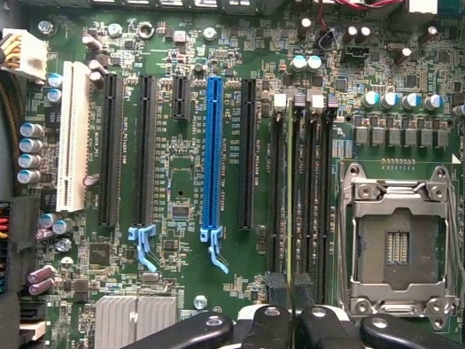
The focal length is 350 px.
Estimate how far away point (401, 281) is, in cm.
21.6
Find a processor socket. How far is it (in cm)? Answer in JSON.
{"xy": [400, 243], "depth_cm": 21.8}
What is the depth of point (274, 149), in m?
0.22
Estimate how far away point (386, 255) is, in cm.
21.7
